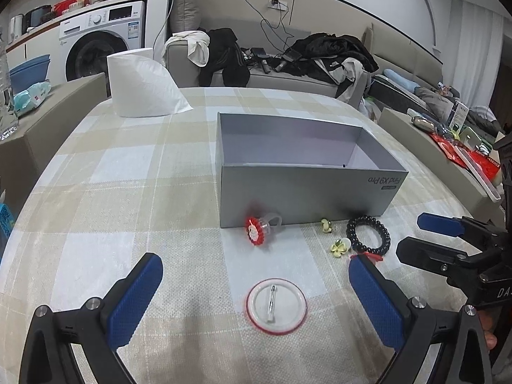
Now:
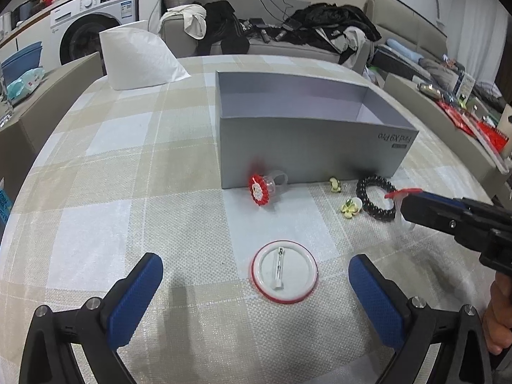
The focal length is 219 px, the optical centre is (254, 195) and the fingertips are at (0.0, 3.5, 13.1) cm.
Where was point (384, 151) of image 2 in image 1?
[374, 193]
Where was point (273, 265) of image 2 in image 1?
[266, 301]
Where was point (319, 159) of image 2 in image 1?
[312, 202]
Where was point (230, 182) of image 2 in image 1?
[228, 222]
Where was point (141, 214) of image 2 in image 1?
[144, 247]
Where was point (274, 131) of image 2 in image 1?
[269, 178]
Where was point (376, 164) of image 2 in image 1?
[366, 205]
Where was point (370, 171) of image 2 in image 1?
[360, 212]
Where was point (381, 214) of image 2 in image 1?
[369, 253]
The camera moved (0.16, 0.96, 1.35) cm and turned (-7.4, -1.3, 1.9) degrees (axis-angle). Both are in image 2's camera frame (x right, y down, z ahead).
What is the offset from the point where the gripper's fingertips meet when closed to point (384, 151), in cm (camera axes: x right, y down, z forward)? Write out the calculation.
Match in image 1: (374, 193)
Lens distortion: too large to triangulate
Depth by eye ≈ 17.0 cm
Right of the camera ≈ 11.8 cm
Down from the camera ≈ -4.0 cm
From the fingertips = (right, down, depth) - fingertips = (11.8, -4.0, 17.0) - (0.0, 3.5, 13.1) = (11.8, -7.5, 3.9) cm
If I closed now, would that point be between the fingertips? no
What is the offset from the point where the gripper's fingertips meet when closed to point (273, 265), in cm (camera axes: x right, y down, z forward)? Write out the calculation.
Match in image 1: (266, 301)
Lens distortion: small
With the camera's turn undone = (266, 301) rotated by (7.4, 1.3, -1.9) degrees = (273, 268)
Shift in y = 268 - 265 = 3 px, too small to triangulate
Depth by eye ≈ 13.2 cm
Right of the camera ≈ 1.2 cm
Down from the camera ≈ 4.4 cm
From the fingertips = (right, down, depth) - fingertips = (1.2, 4.4, 13.2) - (0.0, 3.5, 13.1) = (1.2, 0.9, 0.1) cm
If I closed now, would that point be between the fingertips? yes
